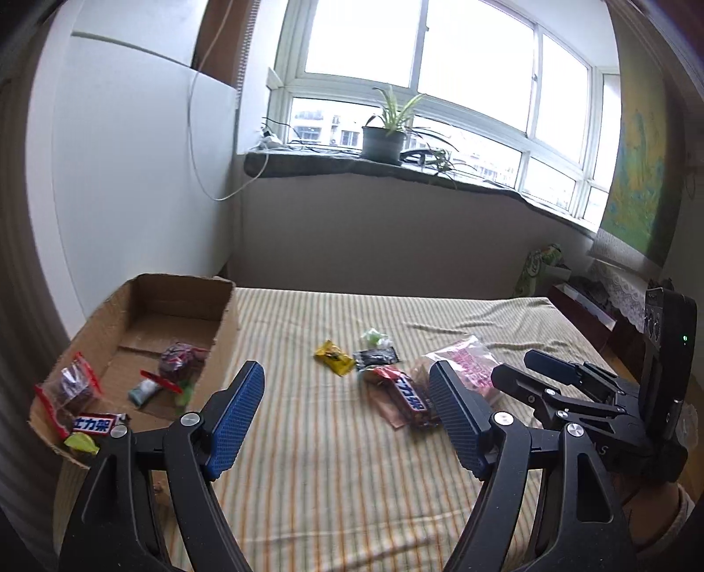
### Between pixel 554,423 and pixel 301,175, what's the distance, in centimetres? Round it. Write numbers in words.
seventy-seven centimetres

### In terms of distance from the camera, does pixel 546,235 exceed pixel 301,175? Return a boolean.
true

### In this picture, how far from the camera is pixel 554,423, in centimetres? Round it. Write numbers in words.
eleven centimetres

### Please identify which of pixel 531,266 and pixel 338,76 is nearest the camera.
pixel 531,266

### From where this photo was taken, how far away is pixel 511,93, in centimetres? Round it. Write numbers in words.
one hundred seventeen centimetres

